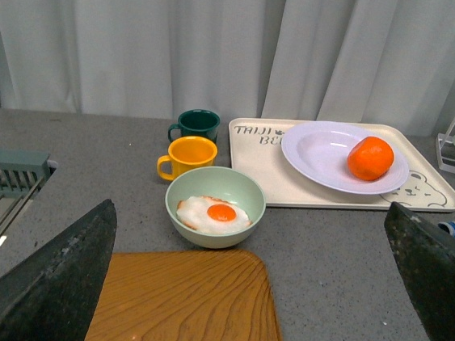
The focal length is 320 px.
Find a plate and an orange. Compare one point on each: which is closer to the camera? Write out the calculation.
Plate: at (317, 147), depth ≈ 66.1 cm
Orange: at (370, 158), depth ≈ 53.6 cm
Comparison: 53.6 < 66.1
Closer to the camera: orange
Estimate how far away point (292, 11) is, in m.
0.579
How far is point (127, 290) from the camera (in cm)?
35.9
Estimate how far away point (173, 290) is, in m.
0.362
